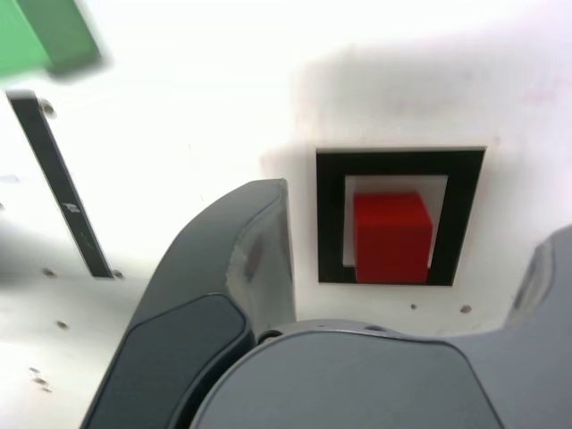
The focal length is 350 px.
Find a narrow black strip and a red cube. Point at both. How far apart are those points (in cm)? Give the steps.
Narrow black strip: pixel (60, 183), depth ≈ 24.5 cm
Red cube: pixel (391, 238), depth ≈ 19.2 cm
Gap across the image ≈ 22.1 cm
Depth gap = 24.5 - 19.2 = 5.3 cm
Straight-line distance = sqrt(gap across the image^2 + depth gap^2) = sqrt(22.1^2 + 5.3^2) = 22.7 cm
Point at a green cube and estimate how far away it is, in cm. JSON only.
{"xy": [49, 36], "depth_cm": 16.4}
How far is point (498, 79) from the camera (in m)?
0.180
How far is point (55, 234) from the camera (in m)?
0.271
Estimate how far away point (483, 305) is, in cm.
25.8
